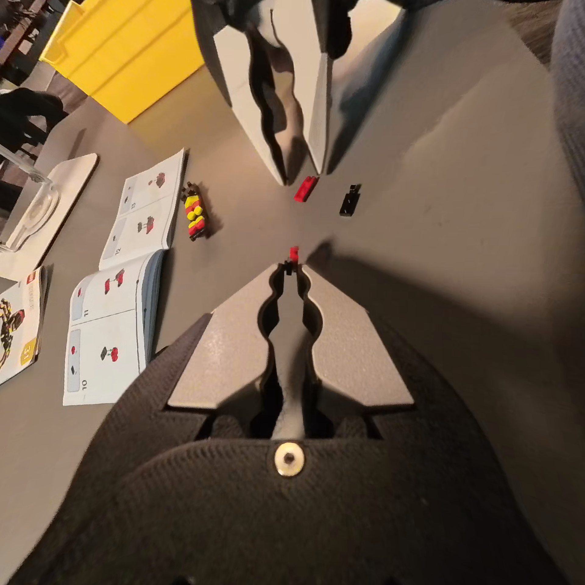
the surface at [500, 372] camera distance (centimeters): 10.9
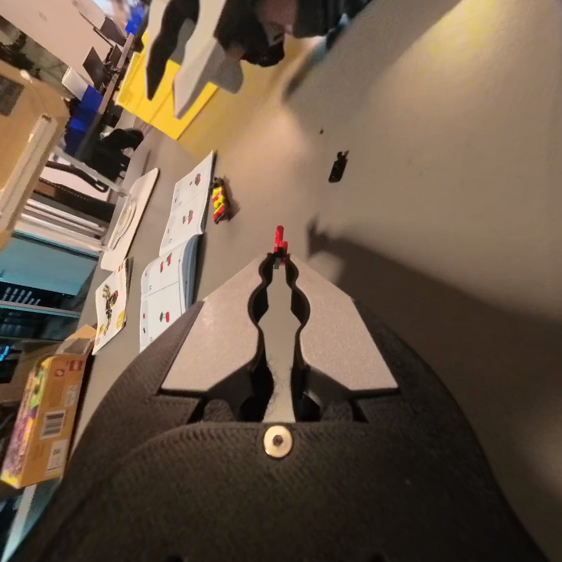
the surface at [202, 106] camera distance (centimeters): 42.8
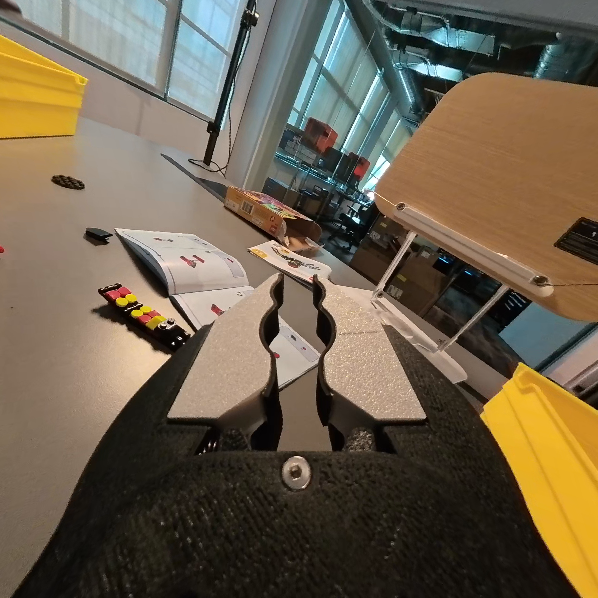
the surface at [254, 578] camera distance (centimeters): 3.8
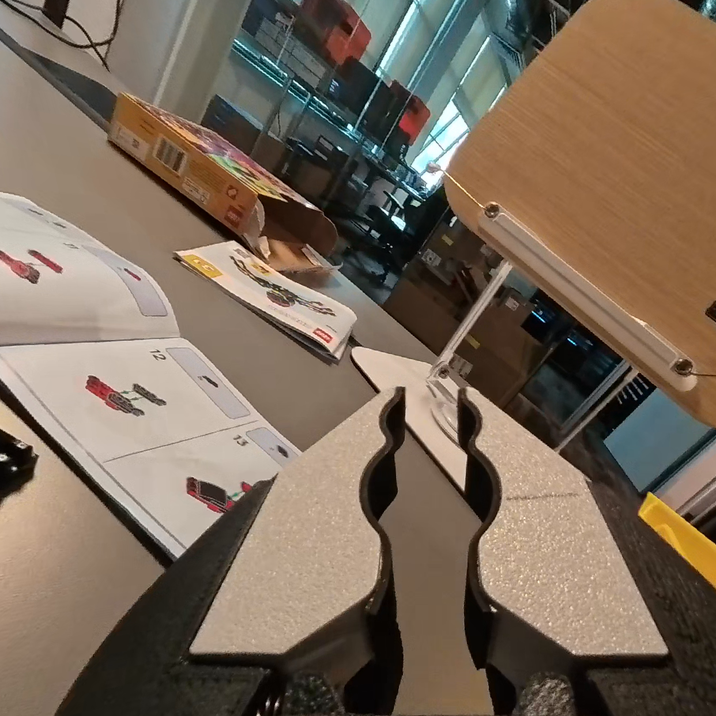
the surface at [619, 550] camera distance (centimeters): 6.8
